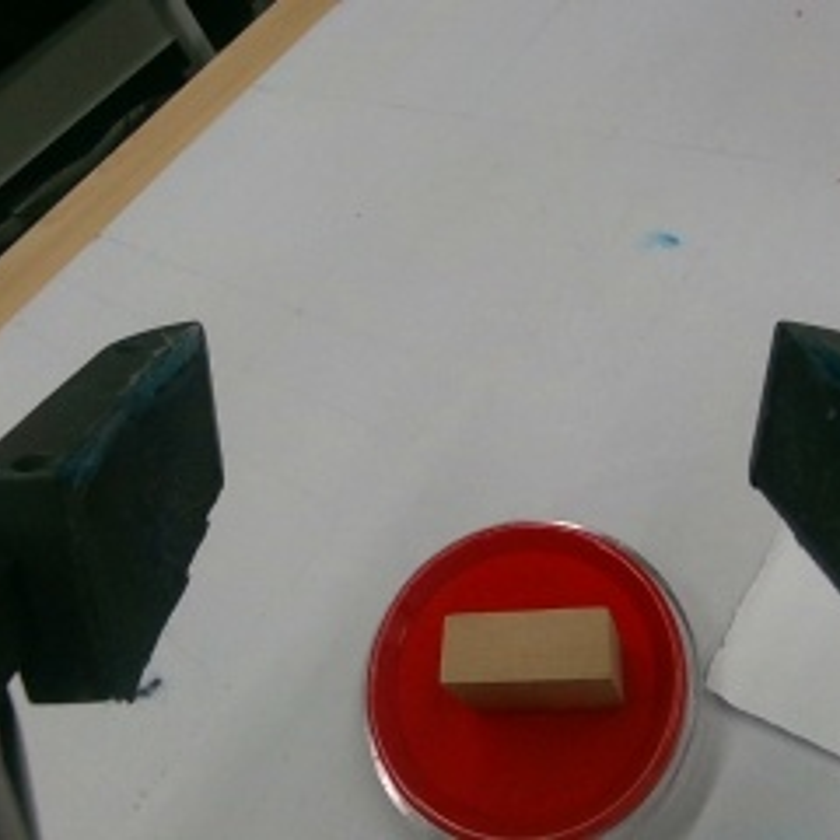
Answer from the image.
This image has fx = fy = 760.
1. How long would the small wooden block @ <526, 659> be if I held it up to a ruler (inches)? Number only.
1.4
